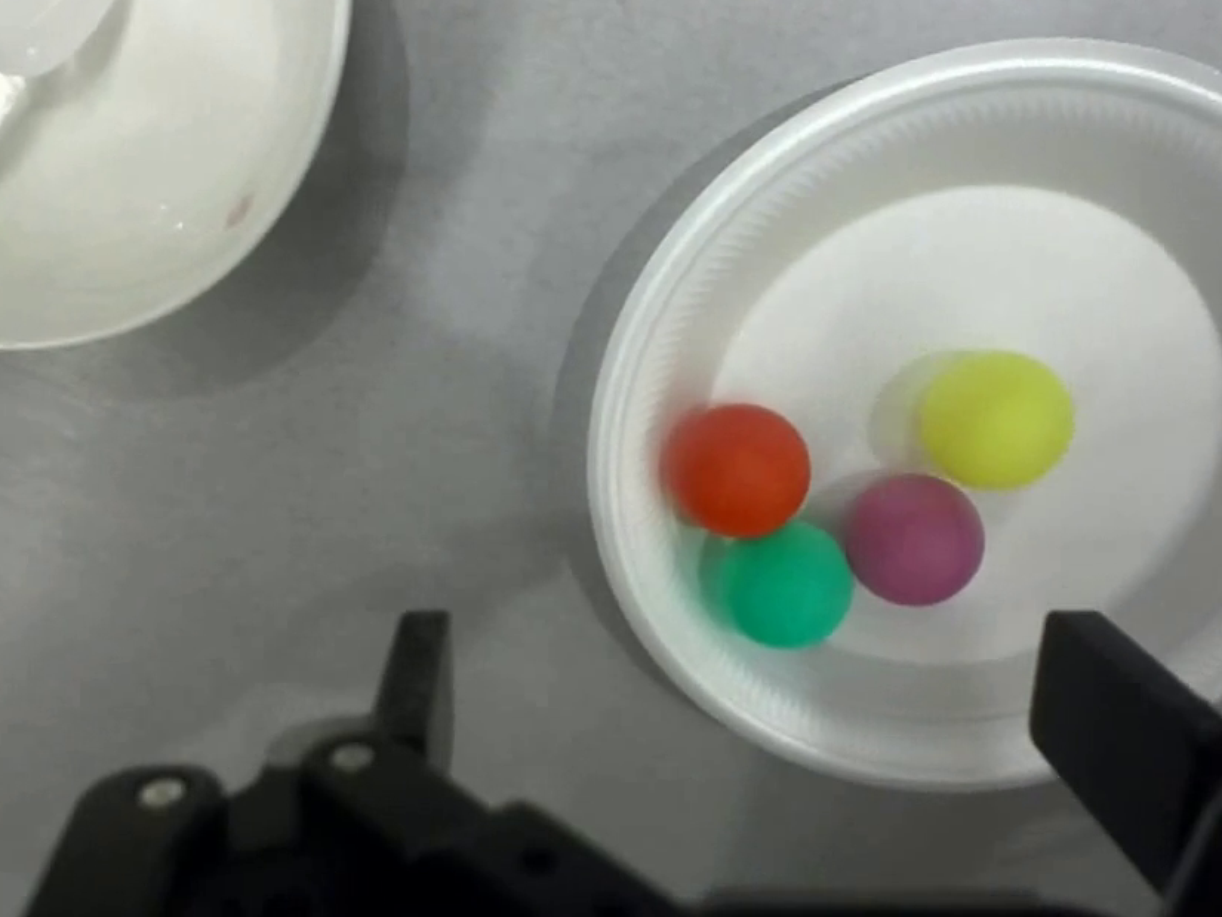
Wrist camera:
The width of the red ball seen at (736, 470) is 4.3 centimeters.
The real-world width of the purple ball seen at (917, 539) is close to 3.8 centimeters.
The breadth of the green ball seen at (790, 584) is about 4.6 centimeters.
The distance separating the yellow ball seen at (997, 419) and the red ball seen at (736, 470) is roughly 7.4 centimeters.
